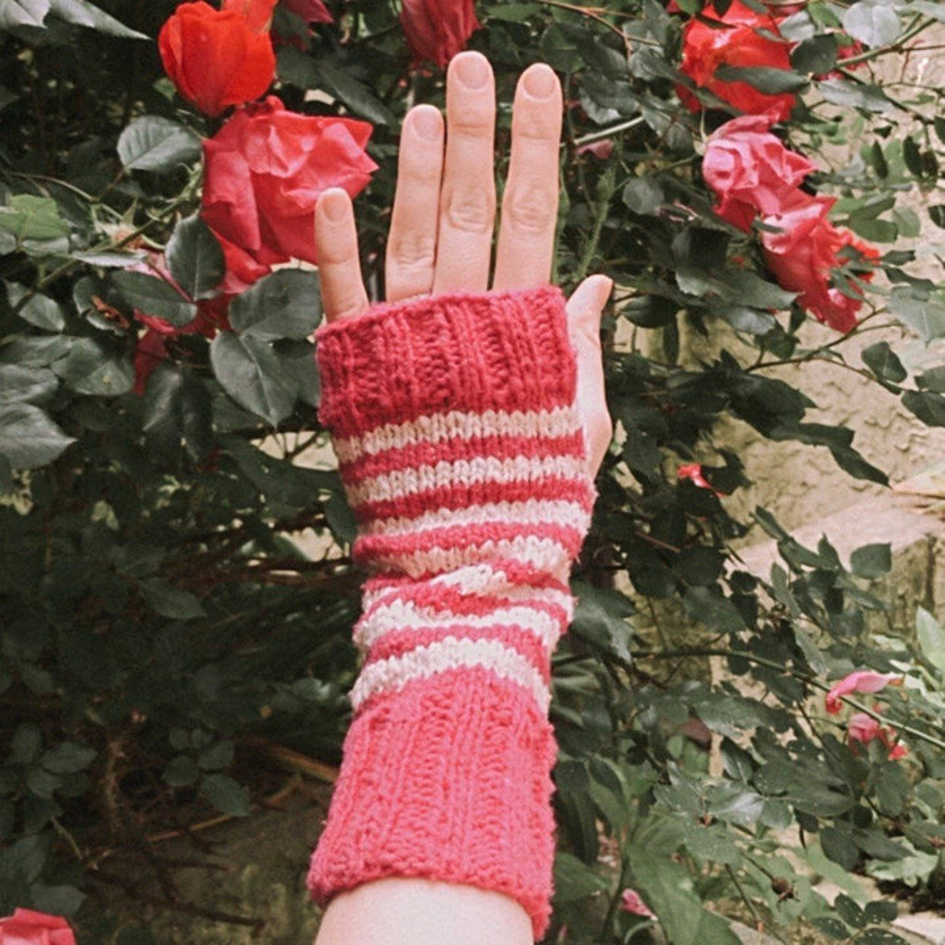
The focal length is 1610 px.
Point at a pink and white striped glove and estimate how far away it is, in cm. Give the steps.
Location: (456, 587)
Opposite edges: (445, 881), (466, 293)
Span in pixels = sqrt((466 - 445)^2 + (881 - 293)^2) = 588 px
Actual span ≈ 19.5 cm
Distance from the camera = focal length * actual span / span in pixels = 1610 * 19.5 / 588 = 53.4 cm
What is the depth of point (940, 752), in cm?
67.9
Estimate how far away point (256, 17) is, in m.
0.557
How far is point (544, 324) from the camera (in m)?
0.549
